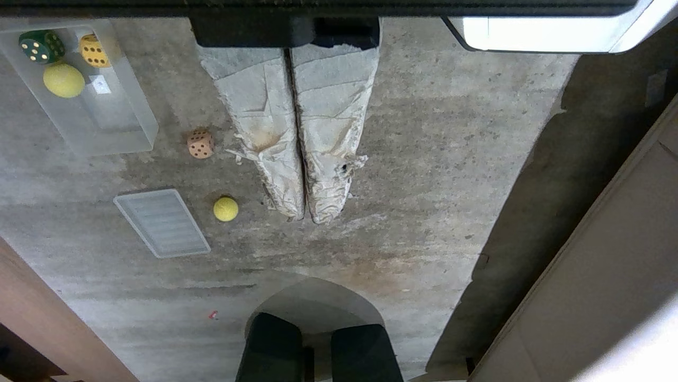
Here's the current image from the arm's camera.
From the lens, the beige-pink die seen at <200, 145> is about 80 centimeters away.
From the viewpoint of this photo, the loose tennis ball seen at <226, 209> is 93 centimeters away.
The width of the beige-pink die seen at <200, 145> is 6 centimeters.
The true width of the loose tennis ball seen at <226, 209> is 7 centimeters.
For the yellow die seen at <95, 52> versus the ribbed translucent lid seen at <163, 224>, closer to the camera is the yellow die.
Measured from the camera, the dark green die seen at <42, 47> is 63 centimeters away.
